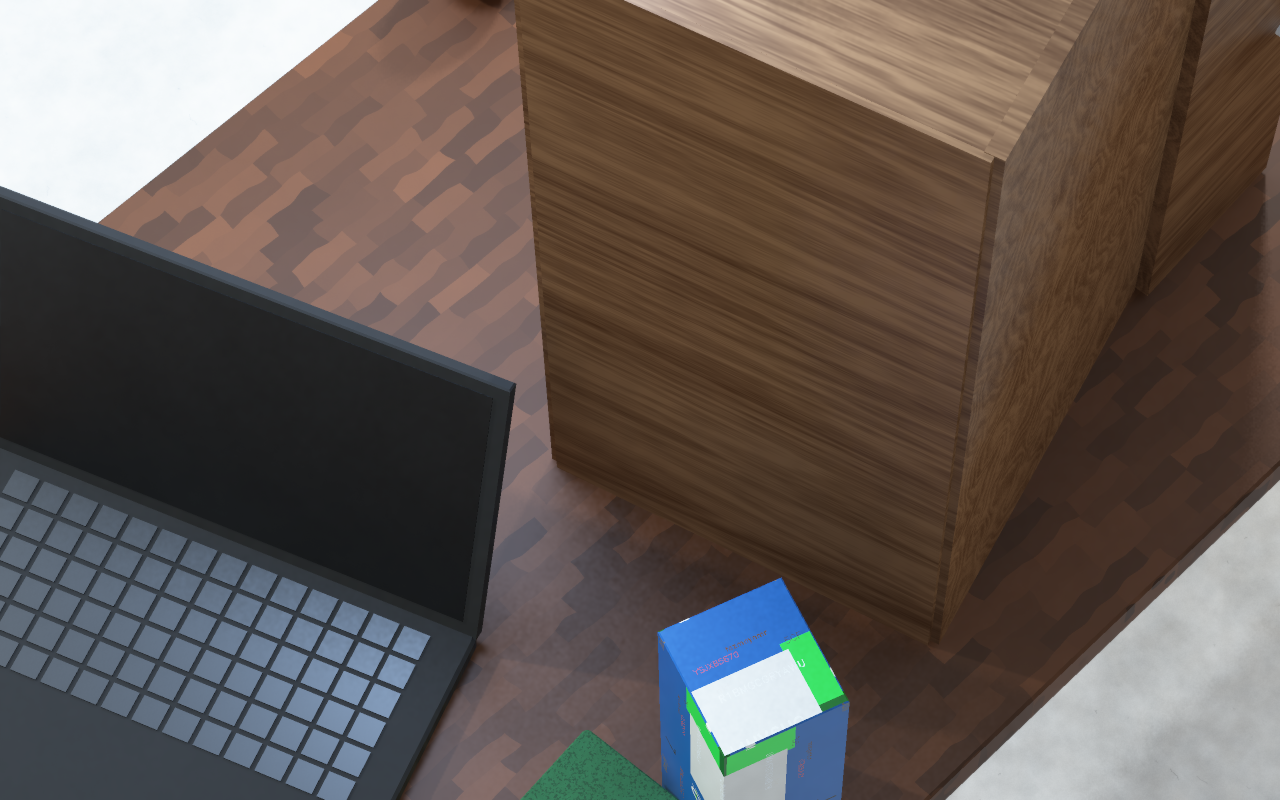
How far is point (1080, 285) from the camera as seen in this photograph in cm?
191.3

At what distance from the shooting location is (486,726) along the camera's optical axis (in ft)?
6.53

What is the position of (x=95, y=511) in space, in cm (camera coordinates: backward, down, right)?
(-204.4, 6.3, -31.0)

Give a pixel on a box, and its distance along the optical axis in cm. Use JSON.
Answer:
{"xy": [750, 704], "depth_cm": 177.1}

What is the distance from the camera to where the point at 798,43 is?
159.1 cm

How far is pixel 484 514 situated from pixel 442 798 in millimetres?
162

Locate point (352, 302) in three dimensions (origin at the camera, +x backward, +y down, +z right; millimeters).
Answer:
(-2120, -57, -170)

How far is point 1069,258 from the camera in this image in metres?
1.84

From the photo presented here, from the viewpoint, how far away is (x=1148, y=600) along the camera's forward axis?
6.695ft

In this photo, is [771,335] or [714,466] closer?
[771,335]

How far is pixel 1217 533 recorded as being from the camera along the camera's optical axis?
2058mm

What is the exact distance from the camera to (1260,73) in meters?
2.01

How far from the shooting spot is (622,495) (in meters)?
2.05

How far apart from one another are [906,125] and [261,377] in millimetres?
502

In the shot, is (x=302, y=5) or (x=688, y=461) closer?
(x=688, y=461)

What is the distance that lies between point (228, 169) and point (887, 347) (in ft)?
1.87

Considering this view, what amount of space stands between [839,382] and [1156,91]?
234mm

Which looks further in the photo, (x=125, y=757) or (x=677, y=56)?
(x=125, y=757)
